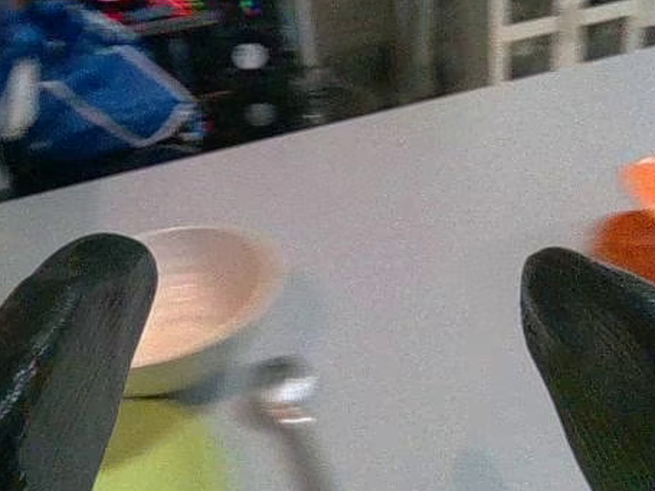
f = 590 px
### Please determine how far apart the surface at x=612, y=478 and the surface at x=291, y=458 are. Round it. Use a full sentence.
The surface at x=612, y=478 and the surface at x=291, y=458 are 0.26 metres apart.

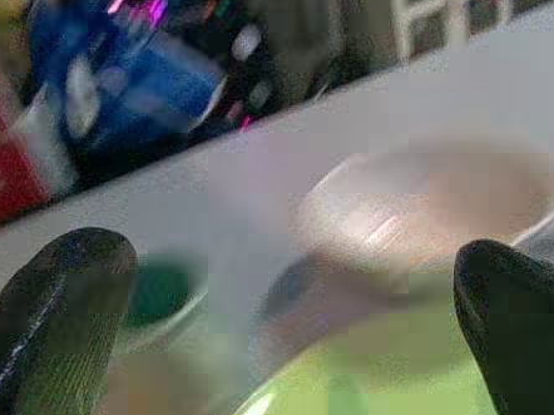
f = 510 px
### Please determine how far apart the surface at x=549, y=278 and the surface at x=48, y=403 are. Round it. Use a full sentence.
The surface at x=549, y=278 and the surface at x=48, y=403 are 0.07 metres apart.

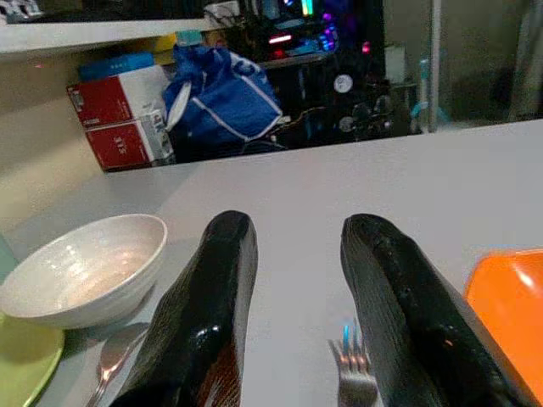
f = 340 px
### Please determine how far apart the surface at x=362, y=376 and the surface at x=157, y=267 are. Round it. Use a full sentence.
The surface at x=362, y=376 and the surface at x=157, y=267 are 0.20 metres apart.

